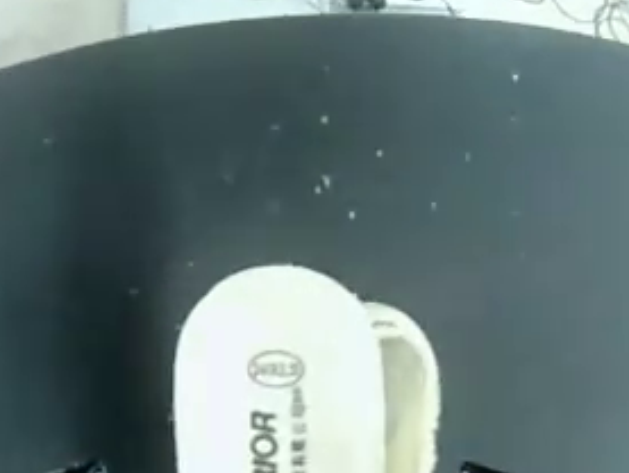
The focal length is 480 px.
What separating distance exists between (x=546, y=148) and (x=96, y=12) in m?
1.018

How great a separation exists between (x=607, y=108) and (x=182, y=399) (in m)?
0.309

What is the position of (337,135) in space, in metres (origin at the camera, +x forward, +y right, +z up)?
(0.277, 0.014, 0.059)

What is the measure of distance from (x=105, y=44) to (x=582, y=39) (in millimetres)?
311

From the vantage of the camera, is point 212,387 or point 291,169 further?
point 291,169

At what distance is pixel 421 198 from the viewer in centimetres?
28.1

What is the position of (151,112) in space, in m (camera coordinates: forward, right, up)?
(0.275, -0.098, 0.078)

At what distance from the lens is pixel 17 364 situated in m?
0.292

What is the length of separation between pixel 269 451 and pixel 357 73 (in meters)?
0.215

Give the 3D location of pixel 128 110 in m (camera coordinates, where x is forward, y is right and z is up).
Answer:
(0.275, -0.113, 0.081)

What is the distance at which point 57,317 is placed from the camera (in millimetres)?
288

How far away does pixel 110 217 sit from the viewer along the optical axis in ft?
0.923

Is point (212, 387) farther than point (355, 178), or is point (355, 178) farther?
point (355, 178)

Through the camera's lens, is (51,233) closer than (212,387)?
No

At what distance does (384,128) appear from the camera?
0.907 feet

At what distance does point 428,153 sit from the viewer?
27.8 centimetres

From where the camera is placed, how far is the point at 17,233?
0.927ft

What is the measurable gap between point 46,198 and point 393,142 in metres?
0.222

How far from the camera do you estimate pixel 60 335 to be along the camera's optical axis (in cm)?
28.9

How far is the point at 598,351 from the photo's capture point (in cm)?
29.1

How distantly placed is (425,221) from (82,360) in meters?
0.241
